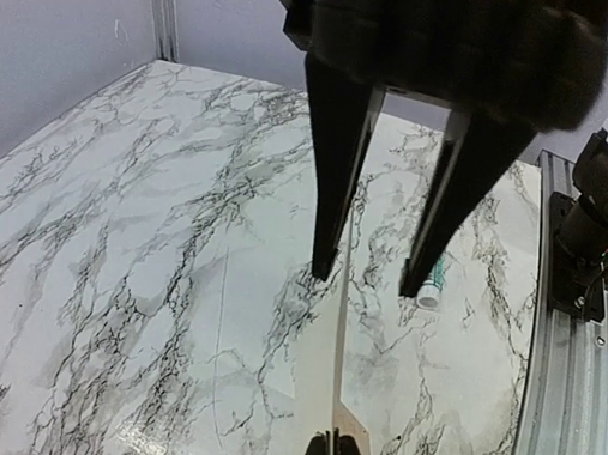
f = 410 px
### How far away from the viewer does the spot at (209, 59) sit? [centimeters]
The depth is 73.7 centimeters.

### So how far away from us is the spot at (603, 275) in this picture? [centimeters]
36.4 centimeters, roughly.

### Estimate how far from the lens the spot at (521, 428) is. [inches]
I'd estimate 10.2 inches.

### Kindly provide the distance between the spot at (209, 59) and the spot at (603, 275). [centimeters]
approx 74.7 centimeters

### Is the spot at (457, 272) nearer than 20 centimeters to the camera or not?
no

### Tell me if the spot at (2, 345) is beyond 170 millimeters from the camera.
yes

